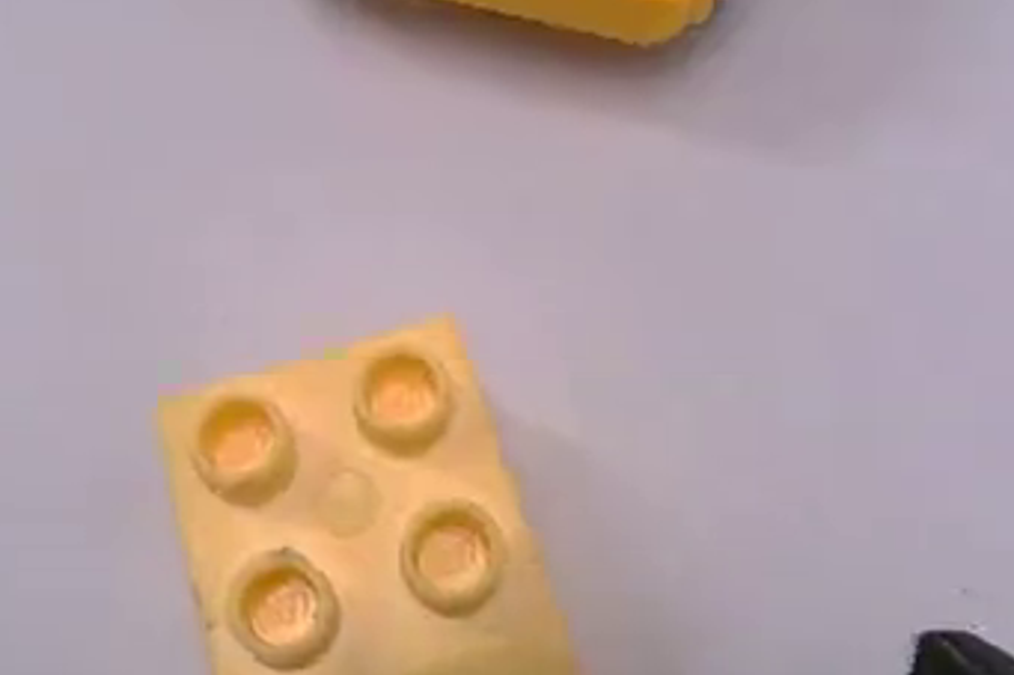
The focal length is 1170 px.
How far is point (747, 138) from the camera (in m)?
0.149
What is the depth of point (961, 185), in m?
0.145
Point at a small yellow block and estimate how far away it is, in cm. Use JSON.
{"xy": [385, 634], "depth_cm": 10.6}
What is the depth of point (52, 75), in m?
0.159
